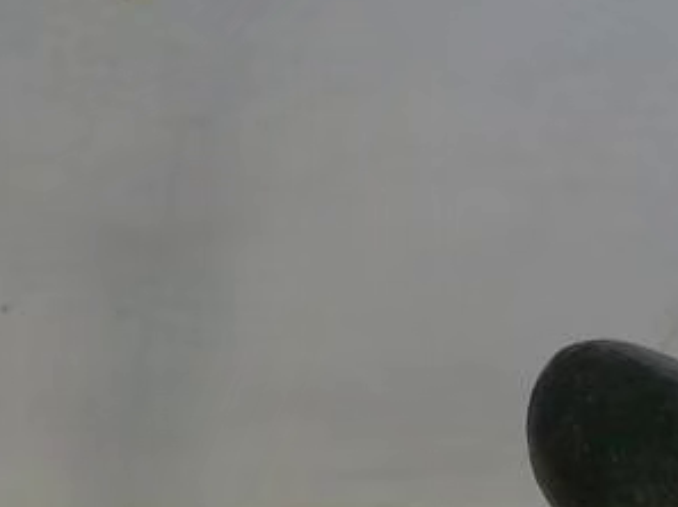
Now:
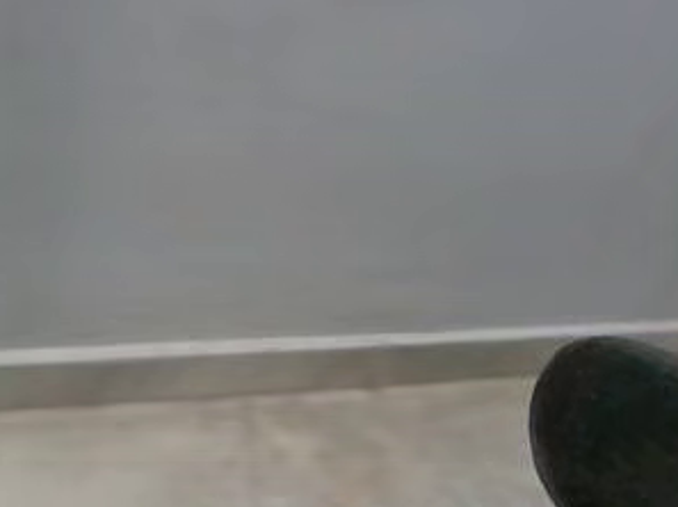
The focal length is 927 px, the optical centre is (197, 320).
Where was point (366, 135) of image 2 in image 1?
[325, 338]
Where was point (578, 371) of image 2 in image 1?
on the gripper
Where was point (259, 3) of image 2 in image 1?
[180, 200]
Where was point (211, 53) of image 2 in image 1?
[124, 258]
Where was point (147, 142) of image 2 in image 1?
[55, 356]
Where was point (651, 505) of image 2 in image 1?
on the gripper
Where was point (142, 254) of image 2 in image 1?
[63, 471]
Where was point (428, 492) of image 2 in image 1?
out of view
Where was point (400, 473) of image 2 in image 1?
out of view
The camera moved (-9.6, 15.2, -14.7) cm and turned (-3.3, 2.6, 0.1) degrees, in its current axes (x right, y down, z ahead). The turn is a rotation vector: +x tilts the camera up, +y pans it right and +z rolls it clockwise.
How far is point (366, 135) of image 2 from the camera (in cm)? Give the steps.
In image 1: (325, 338)
Lens distortion: small
Corrected for the turn = (325, 338) rotated by (3.3, -2.6, -0.1) degrees = (282, 284)
Parallax in y = 284 - 135 = 149 px
Pixels from centre = 284 - 320 = -36 px
Depth = (focal length · move down - pixels from centre · move ahead) / parallax = (927 · 15.2 - (-36) · (-14.7)) / 149 = (14090.4 - 529.2) / 149 = 13561.2 / 149 = 91.0 cm
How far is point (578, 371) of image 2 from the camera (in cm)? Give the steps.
In image 1: it moves with the camera, so can't triangulate
Estimated depth ≈ 9.8 cm
